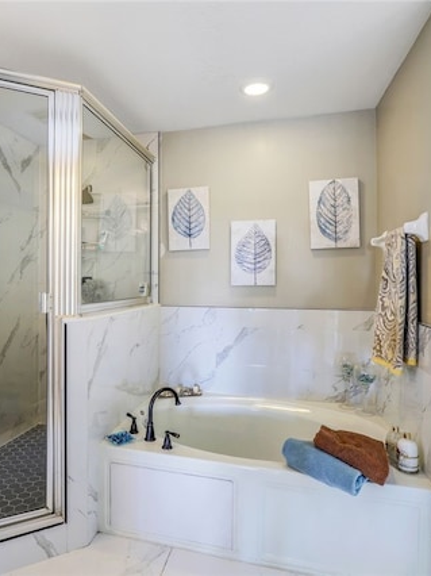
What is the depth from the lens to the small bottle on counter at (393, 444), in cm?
179.5
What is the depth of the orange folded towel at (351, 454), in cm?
165.0
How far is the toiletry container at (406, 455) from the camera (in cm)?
164.3
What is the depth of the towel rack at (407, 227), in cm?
164.7
